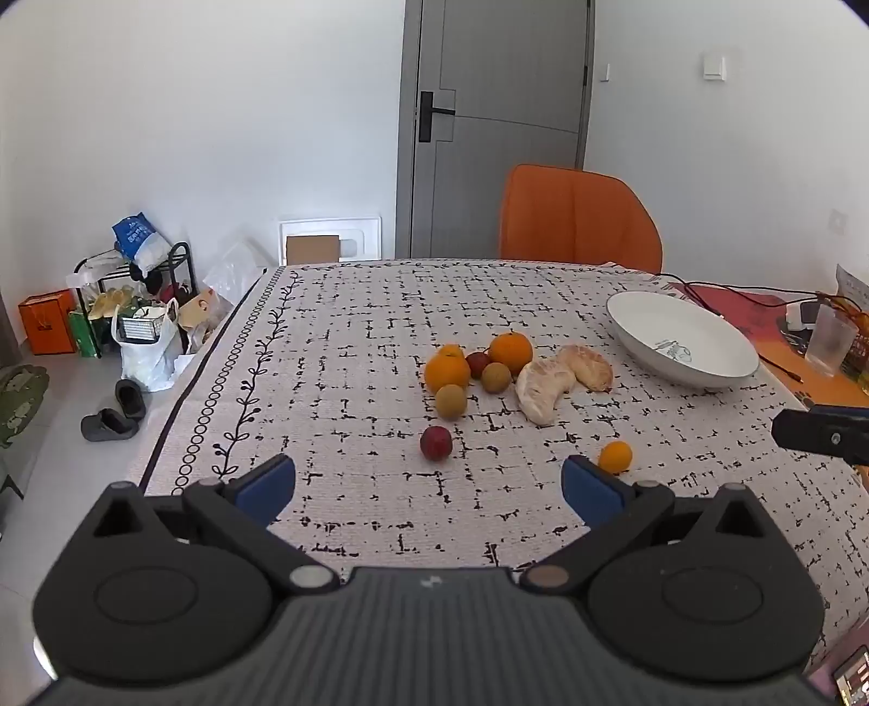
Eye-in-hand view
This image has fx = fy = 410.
> Turning the photo upside down by flipping it top to bottom, on which side would the white plate at pixel (686,344) appear, left or right?
Right.
> In photo terms, if a rope tied to the white plate at pixel (686,344) is pulled leftwards, does the white plate at pixel (686,344) move toward the centre or away from the centre?
Toward the centre.
